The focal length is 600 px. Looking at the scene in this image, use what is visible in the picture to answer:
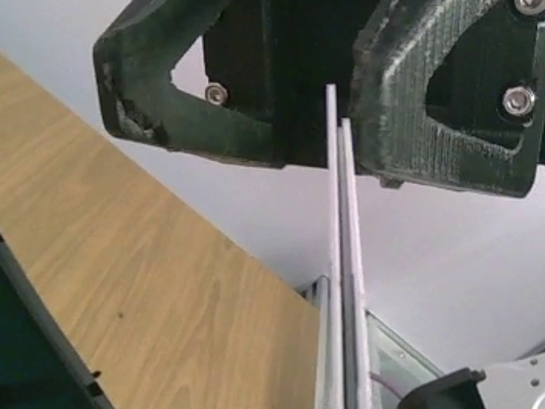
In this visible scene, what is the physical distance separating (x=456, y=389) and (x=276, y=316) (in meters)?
0.222

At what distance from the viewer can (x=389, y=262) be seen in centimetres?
69.2

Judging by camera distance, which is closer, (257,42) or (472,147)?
(472,147)

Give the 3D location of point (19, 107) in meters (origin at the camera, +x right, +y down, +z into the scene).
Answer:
(-0.207, -0.079, 0.530)

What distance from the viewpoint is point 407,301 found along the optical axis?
715mm

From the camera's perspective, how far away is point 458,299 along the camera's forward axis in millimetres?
707

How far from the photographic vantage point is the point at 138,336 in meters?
0.440

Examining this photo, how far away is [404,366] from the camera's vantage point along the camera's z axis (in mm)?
701

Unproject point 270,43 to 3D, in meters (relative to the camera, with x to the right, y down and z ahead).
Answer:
(0.000, -0.038, 0.147)

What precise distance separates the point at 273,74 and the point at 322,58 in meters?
0.015

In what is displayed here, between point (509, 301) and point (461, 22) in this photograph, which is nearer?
point (461, 22)

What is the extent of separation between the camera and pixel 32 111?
0.541 meters

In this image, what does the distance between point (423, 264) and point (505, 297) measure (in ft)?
0.385

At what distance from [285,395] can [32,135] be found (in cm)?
29.9

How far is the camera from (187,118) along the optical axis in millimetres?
114

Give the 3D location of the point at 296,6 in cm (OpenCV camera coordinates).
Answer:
(0.6, -4.9, 15.3)

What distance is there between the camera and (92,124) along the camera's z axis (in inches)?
24.74

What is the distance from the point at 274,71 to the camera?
0.150 meters

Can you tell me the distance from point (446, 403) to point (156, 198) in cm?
32.5

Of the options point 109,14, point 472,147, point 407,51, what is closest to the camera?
point 407,51

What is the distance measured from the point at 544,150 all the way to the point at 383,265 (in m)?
0.553

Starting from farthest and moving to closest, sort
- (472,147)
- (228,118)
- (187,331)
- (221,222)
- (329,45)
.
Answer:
1. (221,222)
2. (187,331)
3. (329,45)
4. (228,118)
5. (472,147)

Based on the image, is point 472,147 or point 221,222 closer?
point 472,147
